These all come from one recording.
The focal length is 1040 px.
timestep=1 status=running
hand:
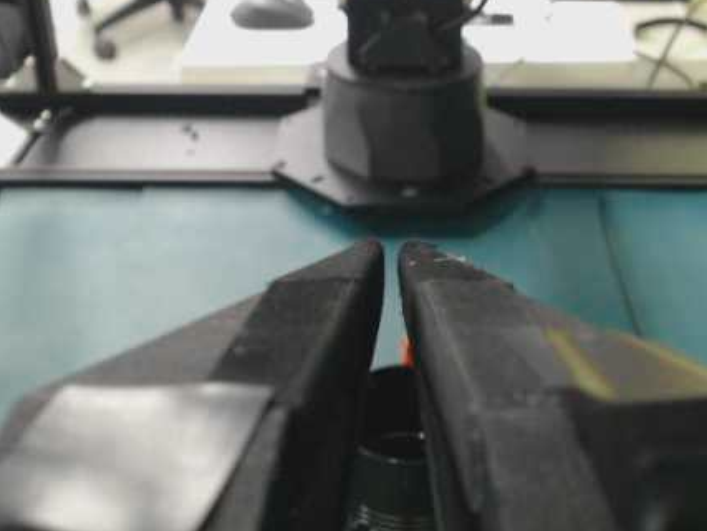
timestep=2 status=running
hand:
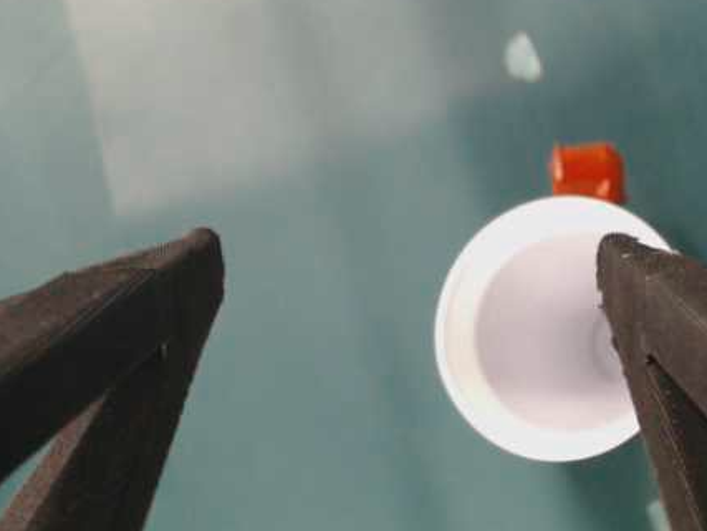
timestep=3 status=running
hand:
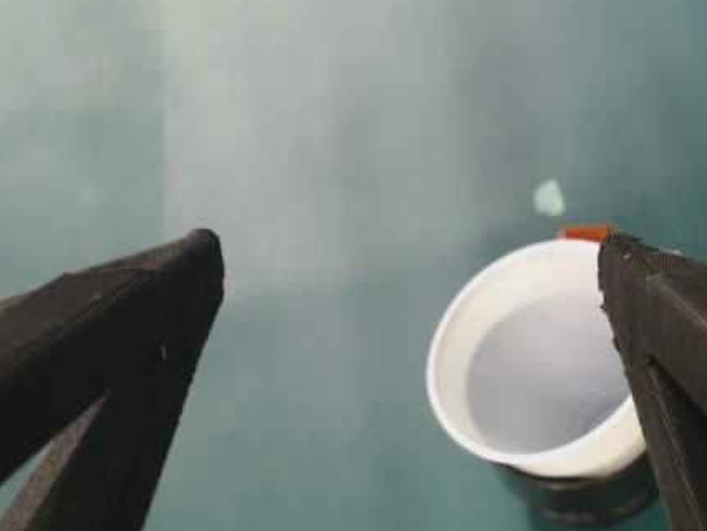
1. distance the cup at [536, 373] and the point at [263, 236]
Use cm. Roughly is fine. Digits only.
17
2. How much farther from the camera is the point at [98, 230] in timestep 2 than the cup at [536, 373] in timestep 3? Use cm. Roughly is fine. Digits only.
8
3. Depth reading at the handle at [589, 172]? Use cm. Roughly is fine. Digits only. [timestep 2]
34
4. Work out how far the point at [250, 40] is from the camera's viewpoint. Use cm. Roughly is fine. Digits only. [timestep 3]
55
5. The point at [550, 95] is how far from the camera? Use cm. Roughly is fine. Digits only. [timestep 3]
48
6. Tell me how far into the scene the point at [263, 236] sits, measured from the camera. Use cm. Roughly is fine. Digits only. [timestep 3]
49
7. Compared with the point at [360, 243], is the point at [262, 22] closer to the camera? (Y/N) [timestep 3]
N
